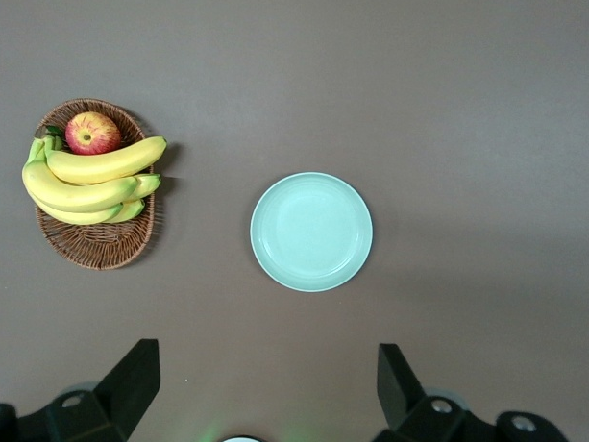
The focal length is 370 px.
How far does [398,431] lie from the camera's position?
0.09 metres

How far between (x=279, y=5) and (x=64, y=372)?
29.97 inches

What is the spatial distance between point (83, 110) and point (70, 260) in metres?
0.25

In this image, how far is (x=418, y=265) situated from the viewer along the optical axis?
0.63 metres

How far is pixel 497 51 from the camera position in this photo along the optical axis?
22.45 inches

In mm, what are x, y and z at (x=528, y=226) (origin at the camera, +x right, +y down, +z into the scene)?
(387, 9, 612)

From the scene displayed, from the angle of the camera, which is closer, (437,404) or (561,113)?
(437,404)

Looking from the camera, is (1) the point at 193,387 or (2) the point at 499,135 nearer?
(2) the point at 499,135

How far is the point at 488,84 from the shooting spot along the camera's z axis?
0.58m

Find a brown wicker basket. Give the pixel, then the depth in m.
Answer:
(99, 245), 0.644 m

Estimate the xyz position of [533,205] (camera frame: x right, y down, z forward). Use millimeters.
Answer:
(391, -26, 606)

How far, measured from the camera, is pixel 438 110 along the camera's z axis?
590 mm

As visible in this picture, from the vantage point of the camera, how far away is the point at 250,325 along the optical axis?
2.188ft

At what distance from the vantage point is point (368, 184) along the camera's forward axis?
614 millimetres

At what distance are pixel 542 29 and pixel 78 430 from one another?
722 millimetres

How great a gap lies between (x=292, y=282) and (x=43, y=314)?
0.47 metres

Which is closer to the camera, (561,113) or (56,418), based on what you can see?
(56,418)

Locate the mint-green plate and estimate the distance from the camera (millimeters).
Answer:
(311, 233), 628 millimeters

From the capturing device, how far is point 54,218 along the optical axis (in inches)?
24.65
